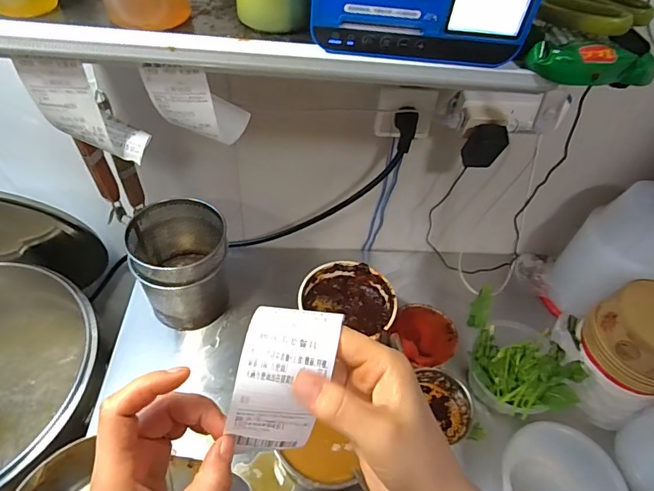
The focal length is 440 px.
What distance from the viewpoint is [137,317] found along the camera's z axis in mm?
830

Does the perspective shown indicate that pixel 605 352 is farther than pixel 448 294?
No

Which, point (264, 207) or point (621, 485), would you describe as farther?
point (264, 207)

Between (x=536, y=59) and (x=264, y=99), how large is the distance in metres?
0.465

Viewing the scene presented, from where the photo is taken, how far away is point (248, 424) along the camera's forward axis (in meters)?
0.280

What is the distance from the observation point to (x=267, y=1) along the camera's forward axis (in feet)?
1.160

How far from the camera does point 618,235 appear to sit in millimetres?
798

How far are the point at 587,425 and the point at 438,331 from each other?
0.285 m

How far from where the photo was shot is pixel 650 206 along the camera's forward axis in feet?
2.432

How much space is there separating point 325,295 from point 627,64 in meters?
0.537

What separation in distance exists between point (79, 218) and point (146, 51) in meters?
0.632

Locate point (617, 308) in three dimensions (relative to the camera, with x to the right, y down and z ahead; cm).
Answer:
(46.7, 10.1, 70.0)

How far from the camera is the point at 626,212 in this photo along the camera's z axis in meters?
0.775

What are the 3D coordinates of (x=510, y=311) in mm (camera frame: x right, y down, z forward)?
(413, 148, 986)

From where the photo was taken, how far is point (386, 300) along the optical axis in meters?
0.763

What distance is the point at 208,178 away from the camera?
2.629ft

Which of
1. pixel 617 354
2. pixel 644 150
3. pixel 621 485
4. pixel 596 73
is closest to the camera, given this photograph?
pixel 596 73

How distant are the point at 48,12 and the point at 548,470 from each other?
2.787ft

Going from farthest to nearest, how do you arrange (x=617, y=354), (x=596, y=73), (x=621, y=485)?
(x=617, y=354), (x=621, y=485), (x=596, y=73)

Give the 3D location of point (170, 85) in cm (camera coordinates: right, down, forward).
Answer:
(-13.9, -14.2, 38.5)

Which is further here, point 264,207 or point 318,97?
point 264,207

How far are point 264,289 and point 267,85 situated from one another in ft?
1.500

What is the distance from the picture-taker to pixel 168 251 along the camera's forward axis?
82.6cm
